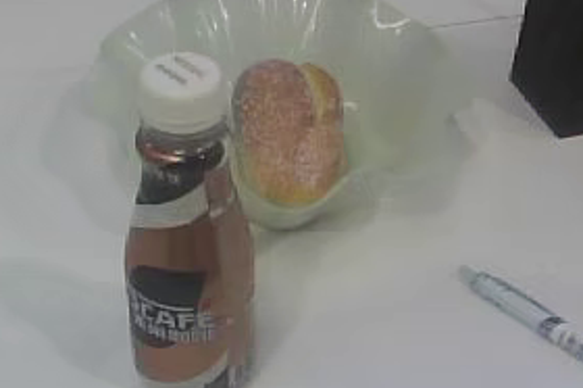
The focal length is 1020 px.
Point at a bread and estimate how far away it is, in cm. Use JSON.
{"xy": [286, 103], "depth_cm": 55.0}
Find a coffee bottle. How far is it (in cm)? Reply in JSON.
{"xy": [188, 243], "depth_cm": 41.2}
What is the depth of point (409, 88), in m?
0.620
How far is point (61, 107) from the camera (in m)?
0.655
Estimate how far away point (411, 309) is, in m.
0.526
